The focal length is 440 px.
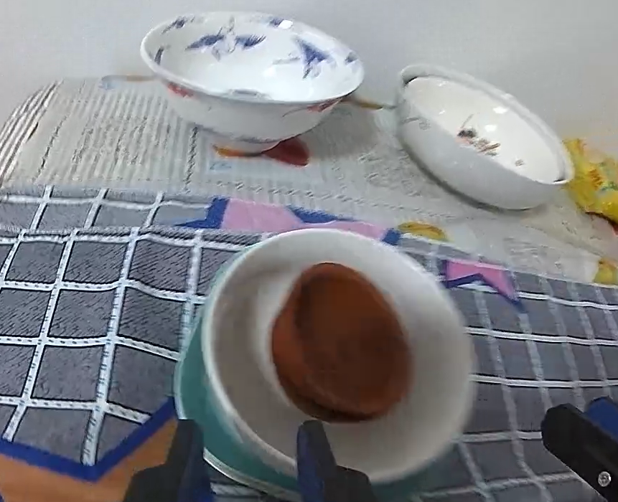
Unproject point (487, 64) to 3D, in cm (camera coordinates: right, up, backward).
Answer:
(21.9, 23.1, -47.2)

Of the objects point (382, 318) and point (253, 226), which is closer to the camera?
point (382, 318)

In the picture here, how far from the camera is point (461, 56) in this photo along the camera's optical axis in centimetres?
46.4

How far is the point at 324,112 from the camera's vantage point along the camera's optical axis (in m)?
0.33

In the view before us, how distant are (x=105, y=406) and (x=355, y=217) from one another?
23.2cm

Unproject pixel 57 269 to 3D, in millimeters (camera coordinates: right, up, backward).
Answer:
(-155, -7, -244)

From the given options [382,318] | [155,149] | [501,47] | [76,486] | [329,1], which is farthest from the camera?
[501,47]

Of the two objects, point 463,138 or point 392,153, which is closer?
point 392,153

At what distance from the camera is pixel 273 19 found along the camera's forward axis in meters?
0.40

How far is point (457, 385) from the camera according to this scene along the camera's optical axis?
189 mm

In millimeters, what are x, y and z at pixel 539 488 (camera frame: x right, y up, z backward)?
(145, -134, -212)

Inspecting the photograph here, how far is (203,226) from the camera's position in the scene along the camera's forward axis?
28.9cm

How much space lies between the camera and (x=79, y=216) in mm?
278

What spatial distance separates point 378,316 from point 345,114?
305 millimetres

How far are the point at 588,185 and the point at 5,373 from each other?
23.94 inches

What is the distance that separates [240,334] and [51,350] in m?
0.11

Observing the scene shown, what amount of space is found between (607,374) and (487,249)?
6.24 inches

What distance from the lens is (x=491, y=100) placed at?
472mm

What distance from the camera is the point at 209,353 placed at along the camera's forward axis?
0.535 ft

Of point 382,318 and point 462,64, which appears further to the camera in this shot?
point 462,64

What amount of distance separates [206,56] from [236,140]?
0.11 metres

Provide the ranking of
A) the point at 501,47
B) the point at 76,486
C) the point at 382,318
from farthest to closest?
the point at 501,47 → the point at 382,318 → the point at 76,486

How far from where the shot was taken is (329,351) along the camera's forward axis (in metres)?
0.19
